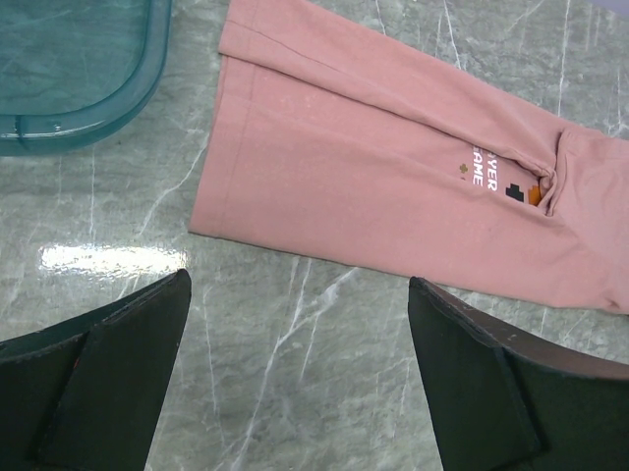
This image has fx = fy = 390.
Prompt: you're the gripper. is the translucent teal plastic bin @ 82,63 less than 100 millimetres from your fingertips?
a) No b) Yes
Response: a)

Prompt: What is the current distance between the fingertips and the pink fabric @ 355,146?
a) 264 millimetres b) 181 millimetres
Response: a)

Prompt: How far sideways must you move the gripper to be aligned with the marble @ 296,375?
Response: Left by 9 millimetres.

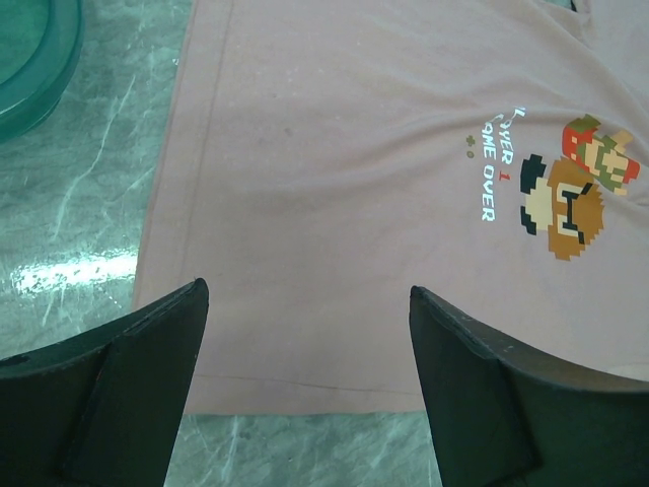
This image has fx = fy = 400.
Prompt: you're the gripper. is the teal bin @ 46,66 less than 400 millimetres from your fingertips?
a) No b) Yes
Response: b)

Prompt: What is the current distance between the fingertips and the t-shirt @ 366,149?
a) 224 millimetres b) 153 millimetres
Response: a)

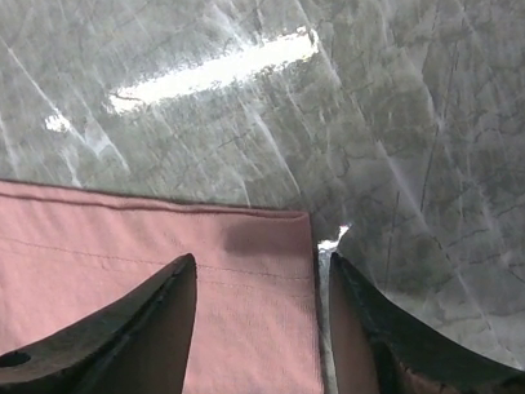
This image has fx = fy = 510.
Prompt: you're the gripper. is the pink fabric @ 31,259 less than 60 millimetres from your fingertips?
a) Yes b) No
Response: b)

